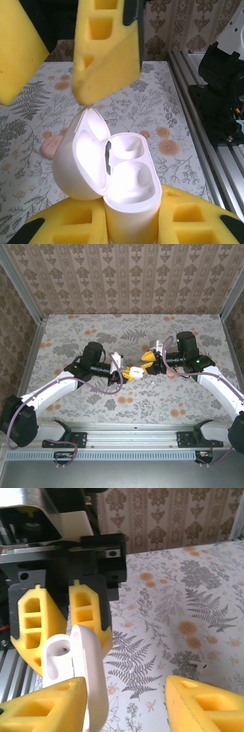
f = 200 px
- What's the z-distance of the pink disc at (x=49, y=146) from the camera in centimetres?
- 36.8 centimeters.
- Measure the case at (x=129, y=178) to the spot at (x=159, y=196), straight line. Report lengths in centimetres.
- 1.5 centimeters.
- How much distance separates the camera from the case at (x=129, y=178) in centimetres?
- 7.7 centimeters.
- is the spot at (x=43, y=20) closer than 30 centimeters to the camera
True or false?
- True.
